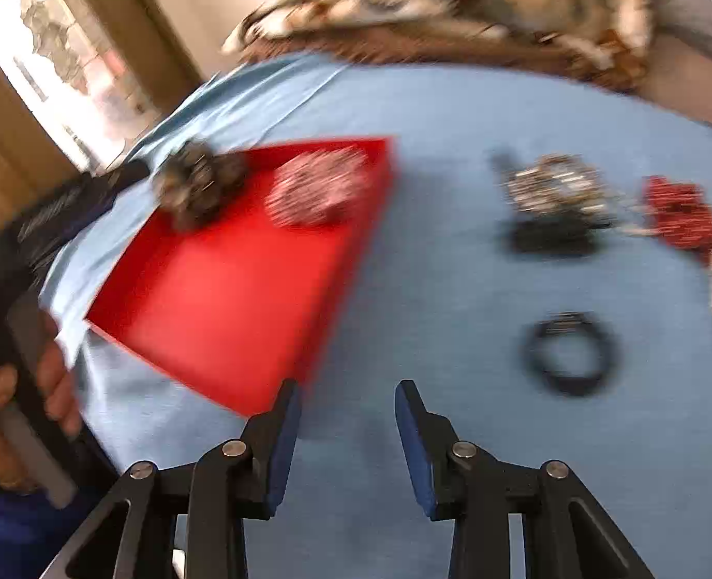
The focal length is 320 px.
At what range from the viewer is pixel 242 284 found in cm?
23.0

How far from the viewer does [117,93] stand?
0.689 meters

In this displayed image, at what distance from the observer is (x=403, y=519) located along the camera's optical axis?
12.2cm

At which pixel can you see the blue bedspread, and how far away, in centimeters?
[456, 284], 19.0 centimeters

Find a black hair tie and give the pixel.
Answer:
(569, 354)

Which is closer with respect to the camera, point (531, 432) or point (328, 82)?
point (531, 432)

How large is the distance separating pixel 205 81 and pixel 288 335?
126.4cm

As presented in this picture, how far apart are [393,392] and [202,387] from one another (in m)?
0.127

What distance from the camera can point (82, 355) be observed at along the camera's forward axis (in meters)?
0.229

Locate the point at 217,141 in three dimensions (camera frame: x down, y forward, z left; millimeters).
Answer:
(-229, 418, 209)

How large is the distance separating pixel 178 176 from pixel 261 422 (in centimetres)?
28.1

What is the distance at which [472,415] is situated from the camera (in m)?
0.144

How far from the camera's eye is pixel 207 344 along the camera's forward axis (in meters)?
0.207

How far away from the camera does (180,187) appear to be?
0.879 feet

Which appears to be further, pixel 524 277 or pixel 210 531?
pixel 524 277

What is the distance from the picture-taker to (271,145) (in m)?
0.285

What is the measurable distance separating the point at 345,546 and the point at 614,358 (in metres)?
0.178

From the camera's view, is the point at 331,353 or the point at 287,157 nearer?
the point at 331,353

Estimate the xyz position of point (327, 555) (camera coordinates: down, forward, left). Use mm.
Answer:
(133, 118, 13)
